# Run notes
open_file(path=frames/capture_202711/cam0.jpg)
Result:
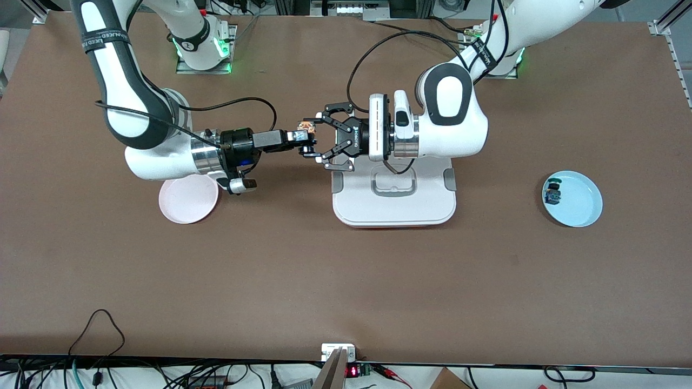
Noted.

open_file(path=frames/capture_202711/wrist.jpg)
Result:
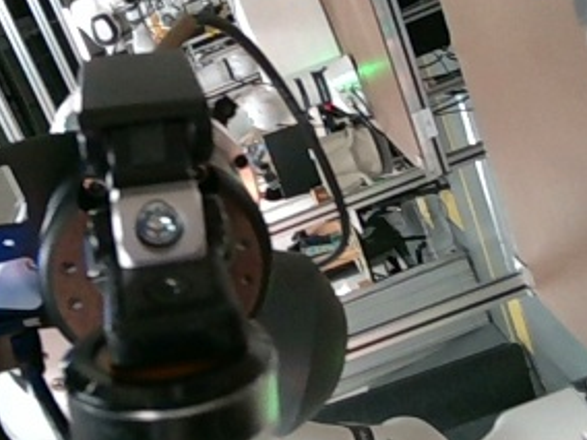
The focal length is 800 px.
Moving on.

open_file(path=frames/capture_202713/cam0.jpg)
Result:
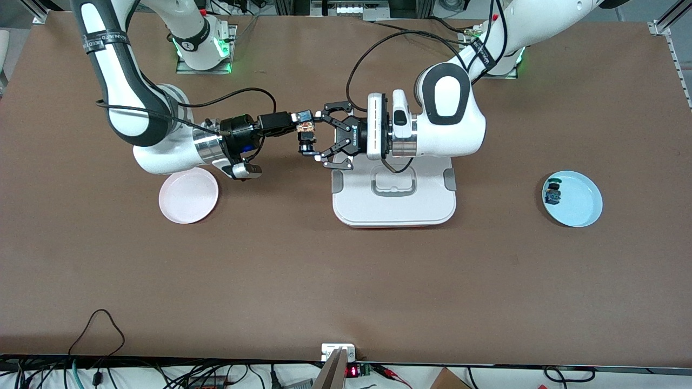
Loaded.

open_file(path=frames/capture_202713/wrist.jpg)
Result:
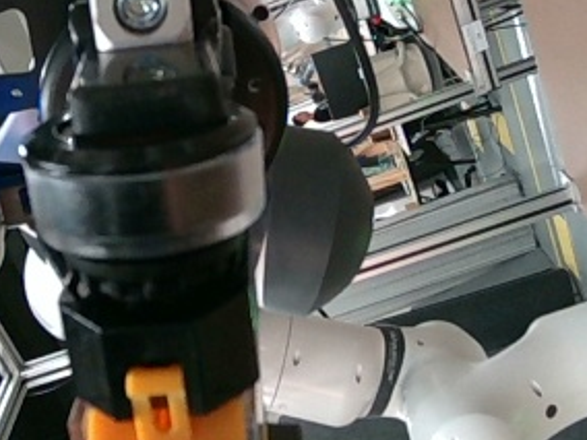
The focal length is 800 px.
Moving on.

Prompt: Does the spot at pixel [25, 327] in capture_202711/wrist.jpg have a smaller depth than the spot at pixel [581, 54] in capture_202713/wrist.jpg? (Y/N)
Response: Y

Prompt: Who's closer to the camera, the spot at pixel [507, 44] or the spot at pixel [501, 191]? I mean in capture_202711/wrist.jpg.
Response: the spot at pixel [507, 44]

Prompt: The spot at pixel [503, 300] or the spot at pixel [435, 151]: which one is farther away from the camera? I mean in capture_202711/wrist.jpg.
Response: the spot at pixel [435, 151]

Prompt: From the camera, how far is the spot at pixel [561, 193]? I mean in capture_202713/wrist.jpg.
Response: approximately 1.540 m

